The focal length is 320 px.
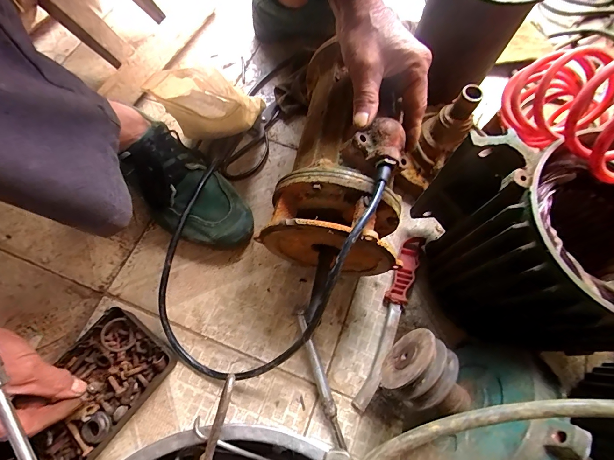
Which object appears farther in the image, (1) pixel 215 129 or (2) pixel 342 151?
(1) pixel 215 129

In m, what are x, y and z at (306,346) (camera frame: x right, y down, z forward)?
(0.000, 0.142, 0.385)

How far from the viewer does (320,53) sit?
0.408m

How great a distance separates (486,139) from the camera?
0.923ft

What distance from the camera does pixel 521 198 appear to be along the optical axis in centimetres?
25.3

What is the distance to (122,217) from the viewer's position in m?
0.288

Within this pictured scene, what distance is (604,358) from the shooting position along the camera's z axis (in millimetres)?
390

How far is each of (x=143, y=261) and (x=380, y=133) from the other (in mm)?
345

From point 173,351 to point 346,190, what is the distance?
11.08 inches

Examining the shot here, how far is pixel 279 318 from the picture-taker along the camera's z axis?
0.407 metres

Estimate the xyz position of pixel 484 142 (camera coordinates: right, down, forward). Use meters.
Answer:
(0.159, -0.078, 0.282)

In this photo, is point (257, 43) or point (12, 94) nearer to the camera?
point (12, 94)

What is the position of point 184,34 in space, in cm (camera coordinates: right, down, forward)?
(-21.3, -34.1, 54.9)

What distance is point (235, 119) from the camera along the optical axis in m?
0.388

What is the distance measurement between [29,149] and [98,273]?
0.848 ft

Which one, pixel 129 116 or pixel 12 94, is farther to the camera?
pixel 129 116

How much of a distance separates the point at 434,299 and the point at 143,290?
38.6cm

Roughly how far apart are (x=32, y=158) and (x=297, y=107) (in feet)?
1.222

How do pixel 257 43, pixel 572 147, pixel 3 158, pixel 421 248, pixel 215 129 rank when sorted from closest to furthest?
pixel 3 158 → pixel 572 147 → pixel 215 129 → pixel 421 248 → pixel 257 43

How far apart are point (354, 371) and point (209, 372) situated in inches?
6.92

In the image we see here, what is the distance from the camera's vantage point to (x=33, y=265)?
1.394ft

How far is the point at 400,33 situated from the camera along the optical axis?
0.983 ft

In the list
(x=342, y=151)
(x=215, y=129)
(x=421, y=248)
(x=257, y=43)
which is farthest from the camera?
(x=257, y=43)
